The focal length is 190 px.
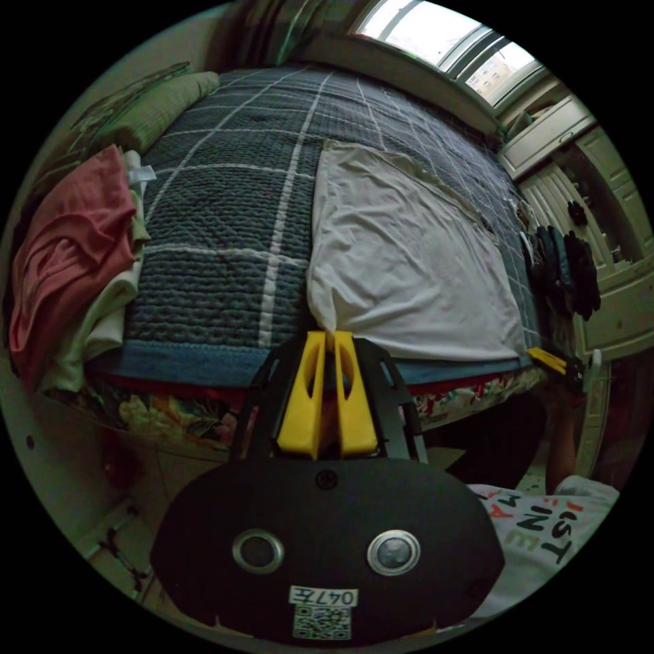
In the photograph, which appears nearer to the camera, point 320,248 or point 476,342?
point 320,248

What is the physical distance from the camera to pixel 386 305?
0.254m

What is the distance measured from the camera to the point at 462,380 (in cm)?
29.4

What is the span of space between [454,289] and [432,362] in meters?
0.160

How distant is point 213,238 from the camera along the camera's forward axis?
0.669 feet

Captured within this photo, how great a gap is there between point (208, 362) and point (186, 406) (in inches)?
2.49

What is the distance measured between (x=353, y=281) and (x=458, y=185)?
2.295 ft

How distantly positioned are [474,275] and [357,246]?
1.040 feet

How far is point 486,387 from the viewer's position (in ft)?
1.065

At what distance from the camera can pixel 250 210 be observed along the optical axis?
0.226 m

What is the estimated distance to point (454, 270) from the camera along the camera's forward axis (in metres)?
0.335

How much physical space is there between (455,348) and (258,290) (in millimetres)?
310

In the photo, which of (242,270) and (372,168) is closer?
(242,270)

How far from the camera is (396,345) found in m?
0.247

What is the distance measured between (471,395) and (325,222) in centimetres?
40.4

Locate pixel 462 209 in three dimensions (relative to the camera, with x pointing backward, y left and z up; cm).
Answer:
(-43.0, -40.4, 37.2)

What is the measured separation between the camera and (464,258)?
36.8 cm

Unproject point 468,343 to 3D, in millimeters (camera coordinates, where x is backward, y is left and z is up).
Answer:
(-295, -252, -21)

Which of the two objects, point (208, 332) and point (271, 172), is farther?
point (271, 172)

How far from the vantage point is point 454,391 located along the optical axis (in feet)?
0.951

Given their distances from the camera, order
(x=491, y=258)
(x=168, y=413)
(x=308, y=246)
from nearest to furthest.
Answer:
(x=168, y=413) → (x=308, y=246) → (x=491, y=258)

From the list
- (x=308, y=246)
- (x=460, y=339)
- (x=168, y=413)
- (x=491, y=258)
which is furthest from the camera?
(x=491, y=258)

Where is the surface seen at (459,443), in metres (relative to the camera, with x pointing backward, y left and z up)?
(-0.493, -0.437, -0.375)
